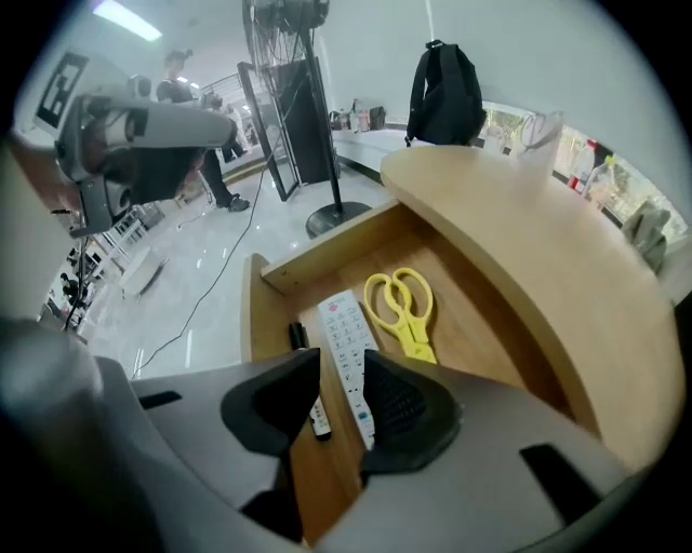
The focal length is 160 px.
> How far away from the viewer does the open wooden drawer at x=255, y=313 sit in cm?
17.2 cm, roughly.
> Next: the white remote at x=343, y=323 or the point at x=414, y=254, which is closer to the camera?
That's the white remote at x=343, y=323.
> How far does the camera sit from the black marker at x=294, y=338 in cm?
20.6 cm, roughly.
> Compute the depth of the point at x=389, y=290 in camera coordinates. Use cm.
Depth: 20.7 cm.
> please estimate depth for the point at x=350, y=208
Use cm.
About 94.8 cm from the camera.
> depth of the point at x=242, y=162
Use cm.
The point at x=242, y=162 sits about 243.2 cm away.
> What depth does the camera see the point at x=354, y=150 at in cm?
Approximately 138.9 cm.
